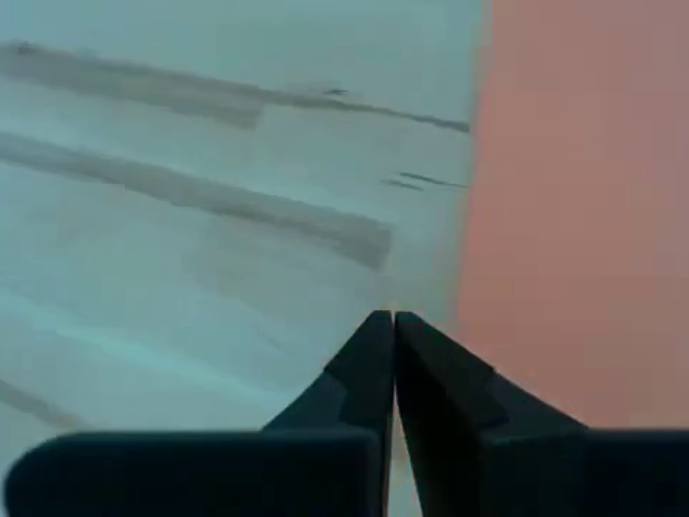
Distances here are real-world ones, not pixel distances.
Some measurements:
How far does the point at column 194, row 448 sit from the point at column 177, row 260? I get 18.0 cm.
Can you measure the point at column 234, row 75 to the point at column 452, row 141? Roughly 9.7 cm.
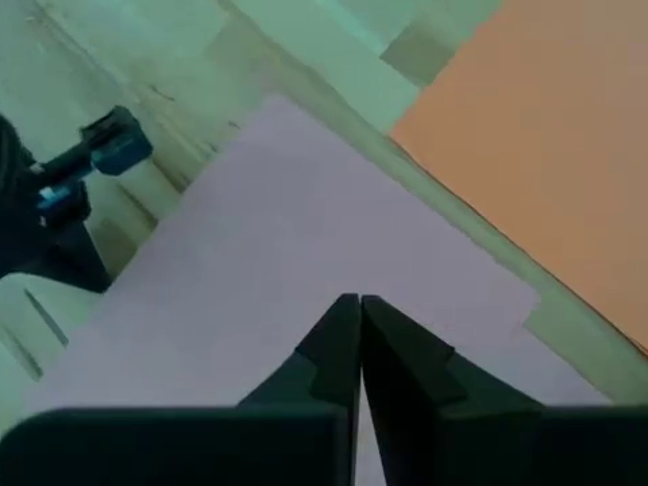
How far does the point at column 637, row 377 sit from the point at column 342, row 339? I get 25.9 cm.
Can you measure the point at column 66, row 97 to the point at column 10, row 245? Roughly 15.3 cm.
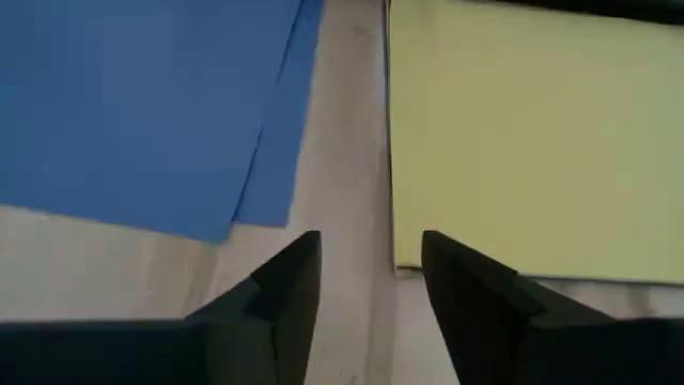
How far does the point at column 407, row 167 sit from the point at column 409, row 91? I get 6.5 cm.
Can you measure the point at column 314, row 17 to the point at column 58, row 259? Roughly 24.7 cm.
